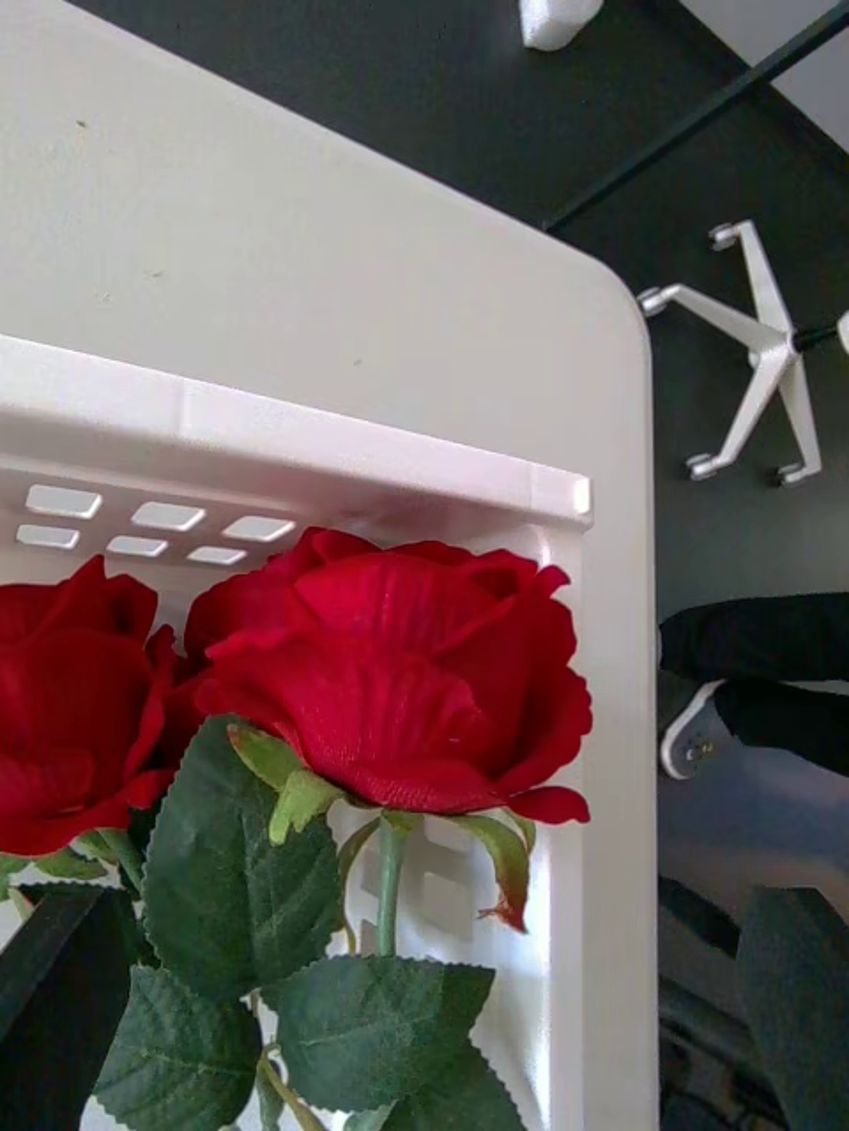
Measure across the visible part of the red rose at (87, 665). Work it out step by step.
Physical size ≈ 6.7 cm
Edges: (87, 564), (87, 831)
Size in the image = 831 - 564 = 267 px
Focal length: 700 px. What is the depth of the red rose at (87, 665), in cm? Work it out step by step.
Depth = focal length × physical size / size in the image = 700 × 6.7 / 267 = 17.6 cm
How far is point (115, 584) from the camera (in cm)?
19.2
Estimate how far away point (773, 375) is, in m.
1.644
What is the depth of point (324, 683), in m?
0.144
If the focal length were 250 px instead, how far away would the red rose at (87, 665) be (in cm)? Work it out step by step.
Depth = focal length × physical size / size in the image = 250 × 6.7 / 267 = 6.3 cm
